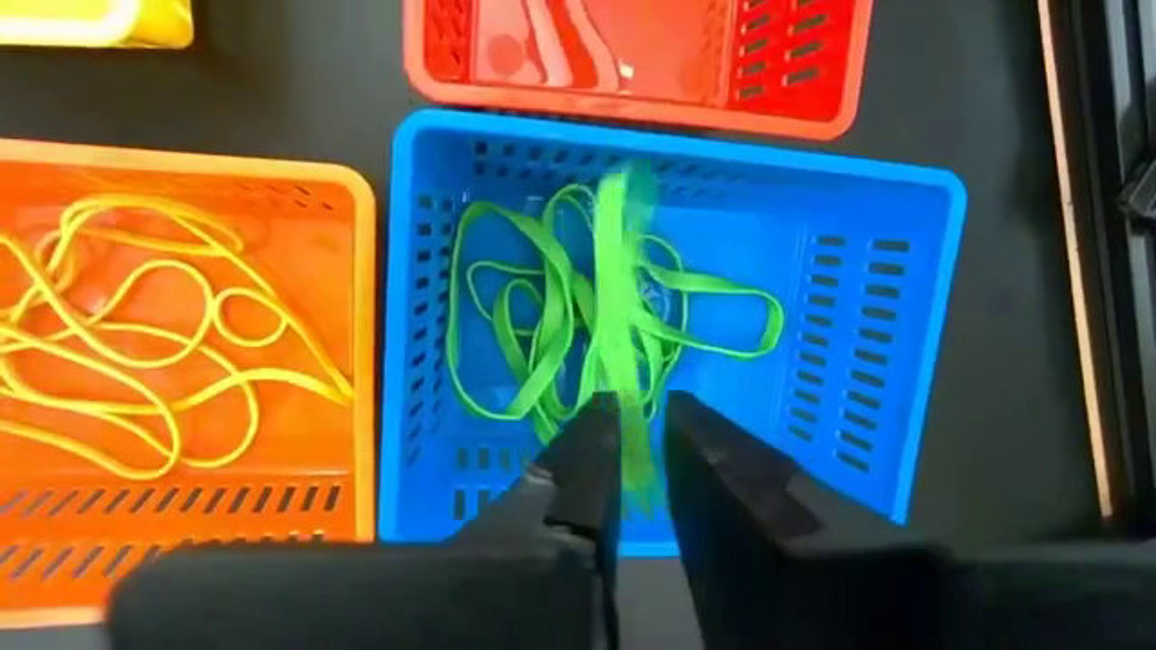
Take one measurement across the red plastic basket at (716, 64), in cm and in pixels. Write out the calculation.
Actual span ≈ 11.4 cm
Edge pixels: (407, 69), (862, 69)
Span in pixels = 862 - 407 = 455 px
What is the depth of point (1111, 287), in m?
0.234
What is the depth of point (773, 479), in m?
0.070
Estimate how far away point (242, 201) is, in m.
0.160
